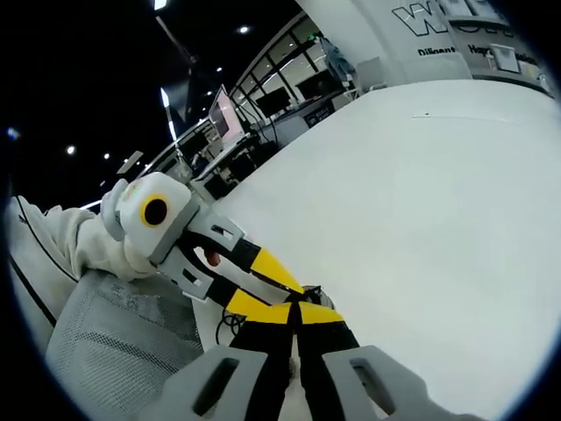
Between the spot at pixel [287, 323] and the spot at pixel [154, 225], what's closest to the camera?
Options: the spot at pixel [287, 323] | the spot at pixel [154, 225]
the spot at pixel [287, 323]
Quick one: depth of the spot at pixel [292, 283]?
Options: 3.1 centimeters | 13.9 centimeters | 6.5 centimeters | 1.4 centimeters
13.9 centimeters
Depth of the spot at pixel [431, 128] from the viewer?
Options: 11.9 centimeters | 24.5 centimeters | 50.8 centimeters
24.5 centimeters
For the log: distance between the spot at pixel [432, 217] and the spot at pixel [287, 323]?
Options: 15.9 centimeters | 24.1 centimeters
15.9 centimeters
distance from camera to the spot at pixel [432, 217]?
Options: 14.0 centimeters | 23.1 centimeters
14.0 centimeters
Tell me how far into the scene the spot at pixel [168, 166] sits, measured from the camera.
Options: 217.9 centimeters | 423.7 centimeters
423.7 centimeters
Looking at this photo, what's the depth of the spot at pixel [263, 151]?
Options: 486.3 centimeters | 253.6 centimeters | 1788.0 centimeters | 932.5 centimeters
253.6 centimeters
